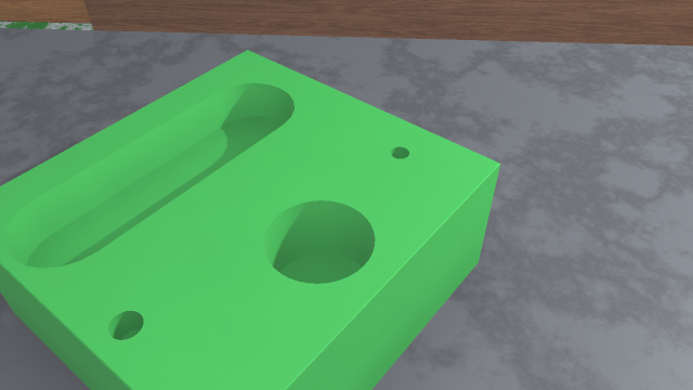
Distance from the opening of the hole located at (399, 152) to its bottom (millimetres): 7
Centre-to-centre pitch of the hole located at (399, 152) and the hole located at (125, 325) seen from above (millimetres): 156
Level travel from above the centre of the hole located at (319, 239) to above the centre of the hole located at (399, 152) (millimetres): 73
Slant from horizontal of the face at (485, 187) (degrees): 89
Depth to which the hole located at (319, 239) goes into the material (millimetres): 38
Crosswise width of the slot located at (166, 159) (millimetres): 53
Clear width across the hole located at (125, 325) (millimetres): 14
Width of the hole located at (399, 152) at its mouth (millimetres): 10
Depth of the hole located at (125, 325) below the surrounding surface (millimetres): 13
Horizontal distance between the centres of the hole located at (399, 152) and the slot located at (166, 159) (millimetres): 121
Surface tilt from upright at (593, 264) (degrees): 90
